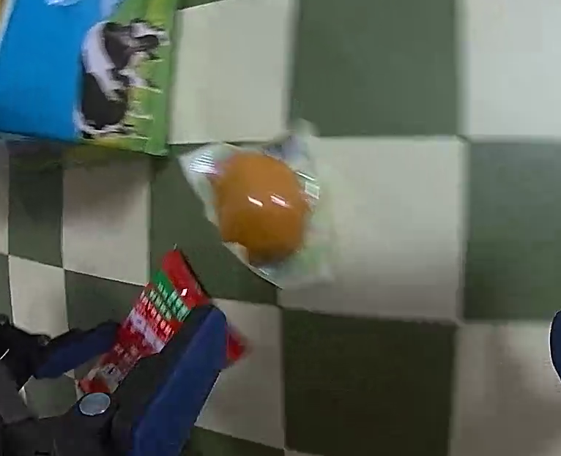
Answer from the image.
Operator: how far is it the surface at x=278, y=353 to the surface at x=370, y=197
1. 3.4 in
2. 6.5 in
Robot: 1
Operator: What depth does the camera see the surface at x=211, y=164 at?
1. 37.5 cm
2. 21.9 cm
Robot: 2
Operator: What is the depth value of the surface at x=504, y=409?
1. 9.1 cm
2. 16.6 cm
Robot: 2
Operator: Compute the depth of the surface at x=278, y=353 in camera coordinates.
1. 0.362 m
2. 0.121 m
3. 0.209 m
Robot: 3
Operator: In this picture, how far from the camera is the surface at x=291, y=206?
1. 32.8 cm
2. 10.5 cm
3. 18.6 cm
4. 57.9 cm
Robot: 3
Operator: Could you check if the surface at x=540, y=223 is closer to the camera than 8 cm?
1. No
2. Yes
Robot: 1
